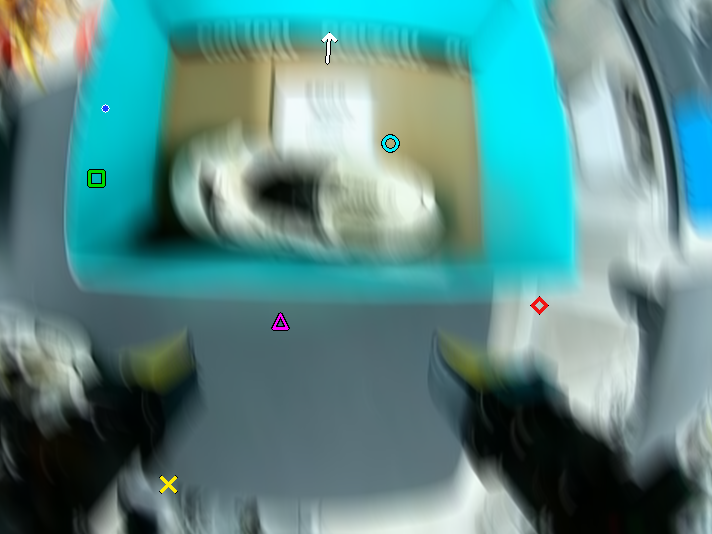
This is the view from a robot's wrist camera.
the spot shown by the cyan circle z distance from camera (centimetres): 34.4
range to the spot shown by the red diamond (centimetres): 114.1
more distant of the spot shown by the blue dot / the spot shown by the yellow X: spot shown by the yellow X
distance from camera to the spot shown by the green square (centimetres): 19.4
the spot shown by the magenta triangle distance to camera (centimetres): 34.8
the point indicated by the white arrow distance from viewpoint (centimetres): 29.3
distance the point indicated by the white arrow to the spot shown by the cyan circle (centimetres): 14.8
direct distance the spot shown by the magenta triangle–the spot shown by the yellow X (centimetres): 34.5
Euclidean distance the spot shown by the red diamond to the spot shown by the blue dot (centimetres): 138.0
